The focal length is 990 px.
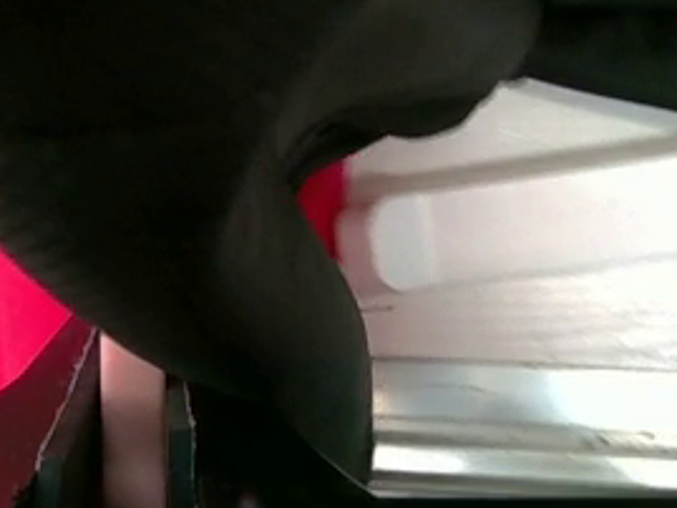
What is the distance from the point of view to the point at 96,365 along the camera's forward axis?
0.394 feet

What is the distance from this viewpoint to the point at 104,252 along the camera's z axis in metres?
0.084

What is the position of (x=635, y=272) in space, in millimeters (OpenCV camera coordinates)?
(91, 5, 323)

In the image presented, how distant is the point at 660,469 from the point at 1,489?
0.288 meters

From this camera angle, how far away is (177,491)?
0.345 feet

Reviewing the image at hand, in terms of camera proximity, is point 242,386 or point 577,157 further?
point 577,157

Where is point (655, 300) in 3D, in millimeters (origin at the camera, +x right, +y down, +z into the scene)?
(97, 14, 324)

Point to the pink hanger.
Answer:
(134, 451)

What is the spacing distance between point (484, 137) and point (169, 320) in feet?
0.783

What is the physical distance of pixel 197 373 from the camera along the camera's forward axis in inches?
4.02

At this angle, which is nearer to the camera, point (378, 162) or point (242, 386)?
point (242, 386)

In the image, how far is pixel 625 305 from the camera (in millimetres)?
324

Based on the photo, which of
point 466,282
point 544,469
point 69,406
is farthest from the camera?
point 544,469

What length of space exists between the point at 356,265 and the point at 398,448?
63 mm

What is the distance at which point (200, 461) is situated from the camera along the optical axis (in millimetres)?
88

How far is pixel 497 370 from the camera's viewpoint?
330 millimetres

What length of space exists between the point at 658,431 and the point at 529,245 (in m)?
0.077

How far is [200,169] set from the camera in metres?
0.086
